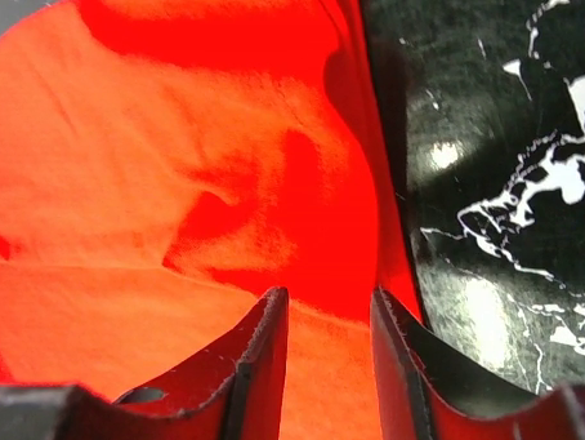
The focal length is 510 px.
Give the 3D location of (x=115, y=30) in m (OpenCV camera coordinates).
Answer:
(-0.060, -0.065, 0.179)

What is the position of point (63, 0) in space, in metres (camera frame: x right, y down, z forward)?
(-0.094, -0.090, 0.217)

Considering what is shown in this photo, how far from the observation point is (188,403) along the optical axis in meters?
0.071

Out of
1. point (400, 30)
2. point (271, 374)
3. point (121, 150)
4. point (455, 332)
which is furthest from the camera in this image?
point (121, 150)

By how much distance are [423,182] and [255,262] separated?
0.209 feet

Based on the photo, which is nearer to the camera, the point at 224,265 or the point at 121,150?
the point at 224,265

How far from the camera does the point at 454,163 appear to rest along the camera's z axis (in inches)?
5.39

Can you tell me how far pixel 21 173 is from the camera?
0.906 feet

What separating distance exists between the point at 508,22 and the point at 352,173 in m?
0.055

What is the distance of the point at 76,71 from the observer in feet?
0.676

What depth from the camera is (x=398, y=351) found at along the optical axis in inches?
3.70

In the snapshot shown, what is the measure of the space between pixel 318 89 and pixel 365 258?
5.1 centimetres

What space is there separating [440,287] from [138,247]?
141 mm

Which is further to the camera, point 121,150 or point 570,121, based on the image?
point 121,150

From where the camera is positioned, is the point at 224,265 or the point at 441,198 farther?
the point at 224,265

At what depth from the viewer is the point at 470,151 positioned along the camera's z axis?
0.435ft

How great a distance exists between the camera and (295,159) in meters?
0.156

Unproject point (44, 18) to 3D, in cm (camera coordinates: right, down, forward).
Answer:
(-9.8, -8.0, 21.0)

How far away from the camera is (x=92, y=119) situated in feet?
0.713

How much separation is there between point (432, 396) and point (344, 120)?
86mm

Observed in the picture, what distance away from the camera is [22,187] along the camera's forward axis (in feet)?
0.925

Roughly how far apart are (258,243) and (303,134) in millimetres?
42

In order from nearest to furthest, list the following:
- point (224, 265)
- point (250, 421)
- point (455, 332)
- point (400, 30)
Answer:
point (250, 421) → point (400, 30) → point (455, 332) → point (224, 265)
